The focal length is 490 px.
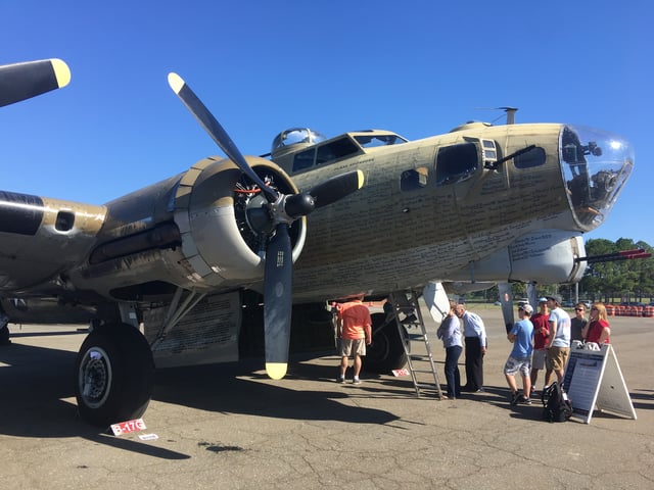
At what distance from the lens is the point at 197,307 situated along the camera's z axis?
789cm

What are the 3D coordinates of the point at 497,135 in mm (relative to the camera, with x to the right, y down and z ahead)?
(2212, -1428, 6363)

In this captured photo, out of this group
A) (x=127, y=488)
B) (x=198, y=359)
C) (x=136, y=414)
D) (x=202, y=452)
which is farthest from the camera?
(x=198, y=359)

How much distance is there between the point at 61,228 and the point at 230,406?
11.3 ft

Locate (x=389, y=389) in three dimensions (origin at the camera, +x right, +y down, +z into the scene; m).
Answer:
(1.10, 2.52, 8.55)

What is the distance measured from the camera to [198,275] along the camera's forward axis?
6.16 metres

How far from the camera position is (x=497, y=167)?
239 inches

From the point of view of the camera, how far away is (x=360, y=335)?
8.59m

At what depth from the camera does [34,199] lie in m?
6.25

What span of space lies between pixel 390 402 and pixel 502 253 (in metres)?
2.78

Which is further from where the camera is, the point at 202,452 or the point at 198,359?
the point at 198,359

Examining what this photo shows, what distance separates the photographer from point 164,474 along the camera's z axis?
4453 millimetres

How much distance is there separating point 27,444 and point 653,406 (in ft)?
27.7

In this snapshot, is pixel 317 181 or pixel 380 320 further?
pixel 380 320

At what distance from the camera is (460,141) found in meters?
6.47

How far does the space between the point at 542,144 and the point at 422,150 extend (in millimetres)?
1510

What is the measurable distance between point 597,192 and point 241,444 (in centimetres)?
512

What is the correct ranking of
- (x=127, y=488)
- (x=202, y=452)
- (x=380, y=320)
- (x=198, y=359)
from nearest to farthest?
(x=127, y=488)
(x=202, y=452)
(x=198, y=359)
(x=380, y=320)

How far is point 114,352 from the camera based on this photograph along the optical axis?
20.4 ft

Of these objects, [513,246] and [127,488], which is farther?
[513,246]

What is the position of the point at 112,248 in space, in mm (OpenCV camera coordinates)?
(-2931, 49, 6703)

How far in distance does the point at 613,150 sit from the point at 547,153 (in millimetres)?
950

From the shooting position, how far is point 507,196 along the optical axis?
6004 millimetres
